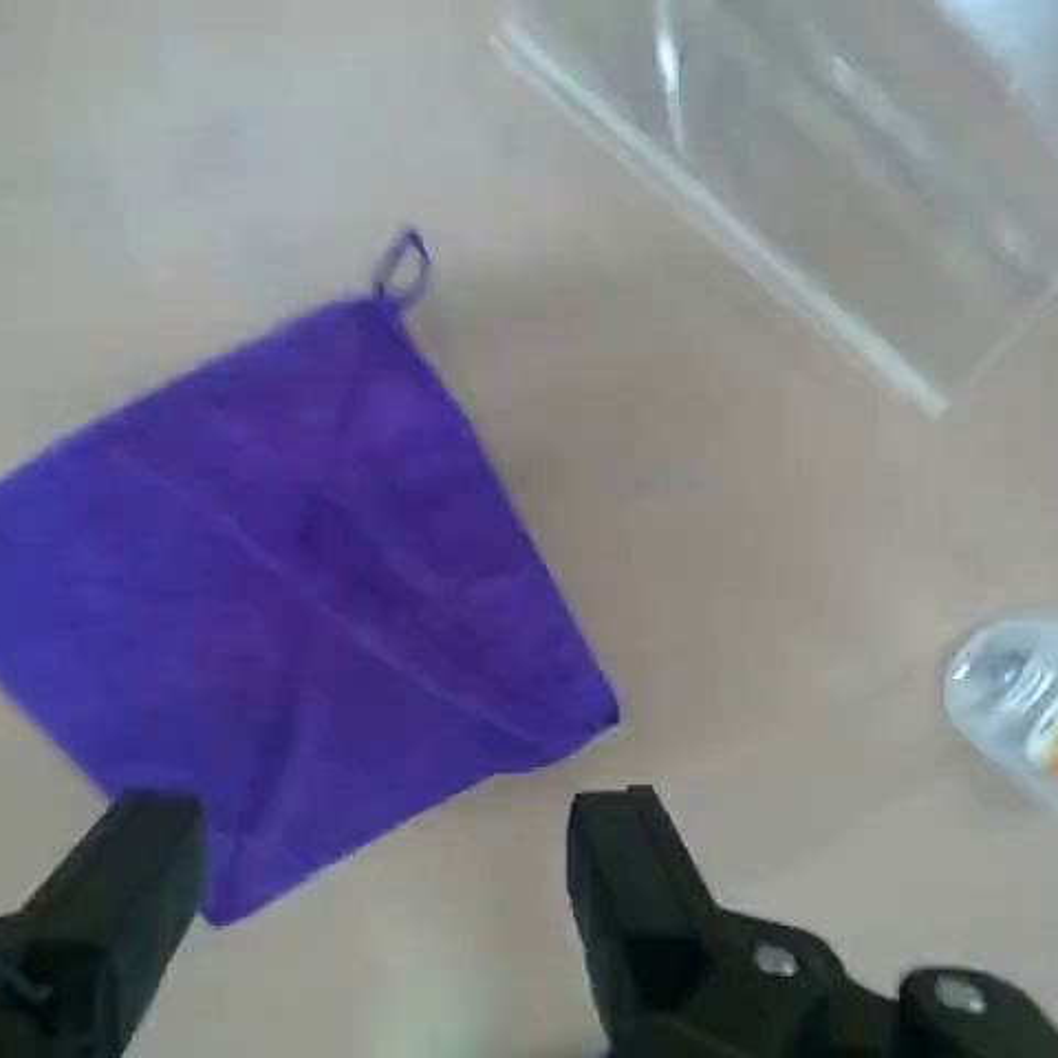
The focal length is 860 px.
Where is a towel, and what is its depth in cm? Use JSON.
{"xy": [267, 596], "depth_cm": 44.1}
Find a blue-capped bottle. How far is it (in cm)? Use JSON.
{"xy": [1045, 741], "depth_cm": 43.8}
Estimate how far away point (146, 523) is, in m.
0.42
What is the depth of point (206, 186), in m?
0.37
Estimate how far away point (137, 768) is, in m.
0.47
